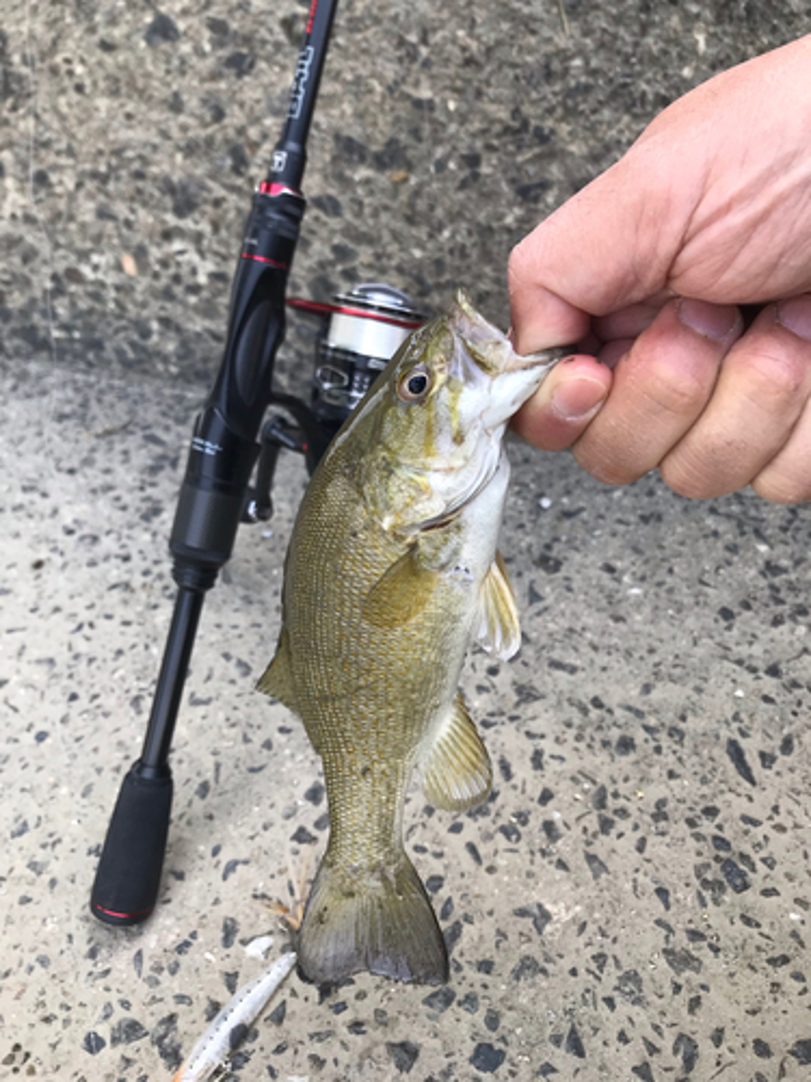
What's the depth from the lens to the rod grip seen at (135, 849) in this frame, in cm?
39.7 cm
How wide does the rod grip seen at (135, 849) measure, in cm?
1.9 cm
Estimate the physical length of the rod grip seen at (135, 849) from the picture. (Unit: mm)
50 mm
